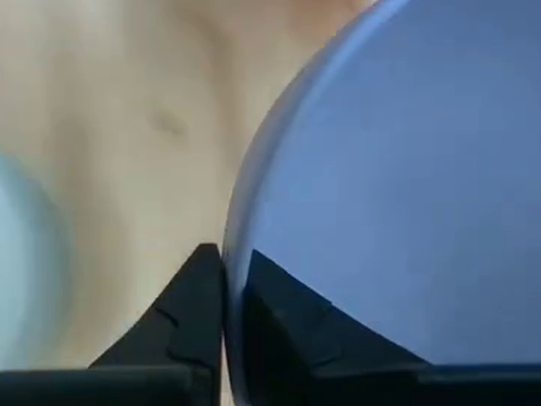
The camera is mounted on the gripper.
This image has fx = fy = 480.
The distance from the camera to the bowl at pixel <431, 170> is 0.136 metres.
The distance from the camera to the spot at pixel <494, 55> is 0.127 metres.
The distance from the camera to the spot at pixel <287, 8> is 0.336 metres.
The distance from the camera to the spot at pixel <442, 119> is 0.131 metres.
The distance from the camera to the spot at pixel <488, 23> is 0.121 metres.
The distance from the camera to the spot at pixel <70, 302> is 0.292 metres.
